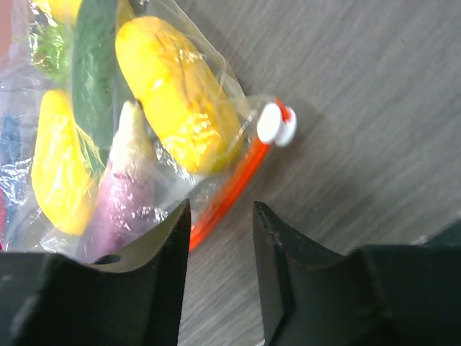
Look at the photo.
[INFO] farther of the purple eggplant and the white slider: the purple eggplant
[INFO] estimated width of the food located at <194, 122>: 4.1 centimeters
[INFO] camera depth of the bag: 15.2 centimeters
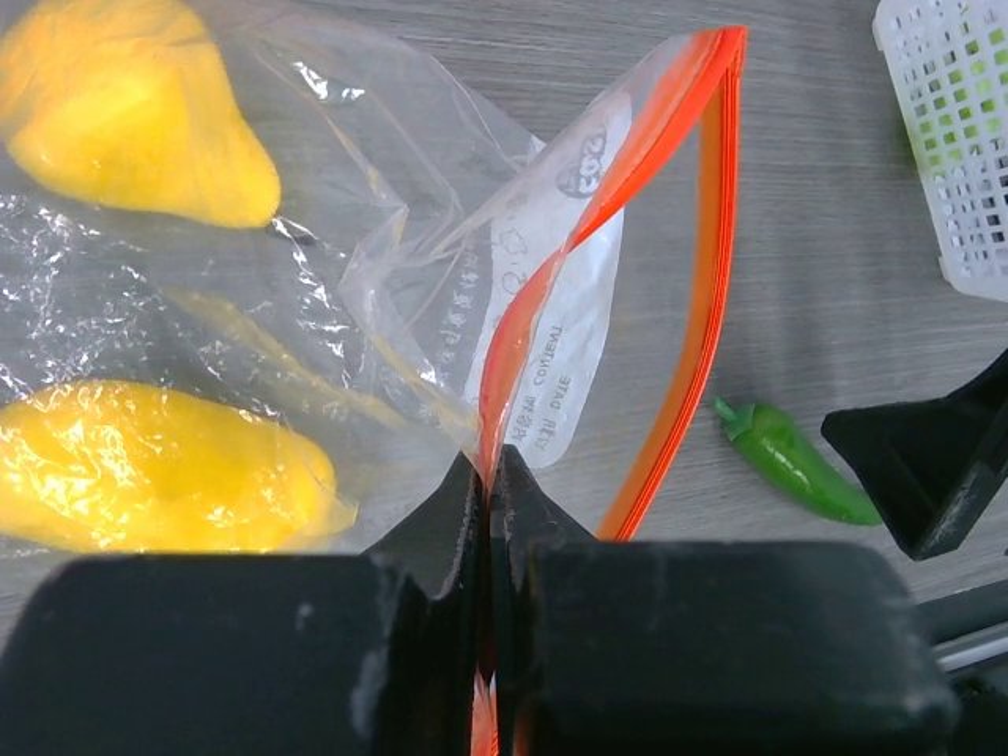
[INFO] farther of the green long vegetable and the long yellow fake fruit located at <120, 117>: the green long vegetable
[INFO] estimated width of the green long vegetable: 2.8 centimeters
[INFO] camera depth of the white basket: 33.8 centimeters
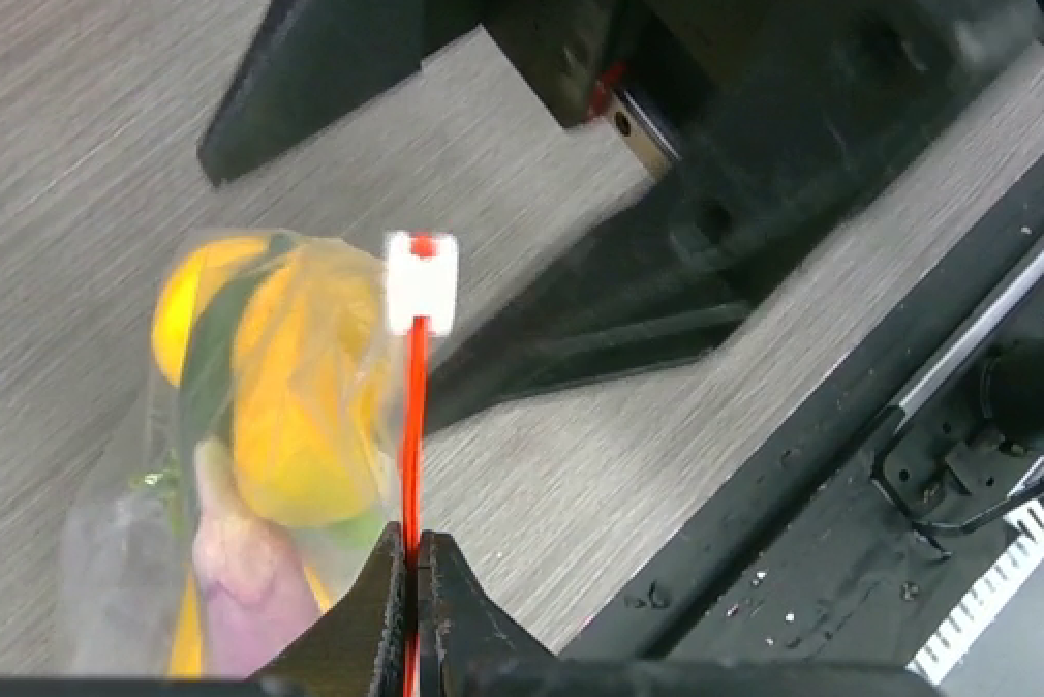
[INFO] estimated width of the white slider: 1.1 centimeters
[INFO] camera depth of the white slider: 12.5 centimeters
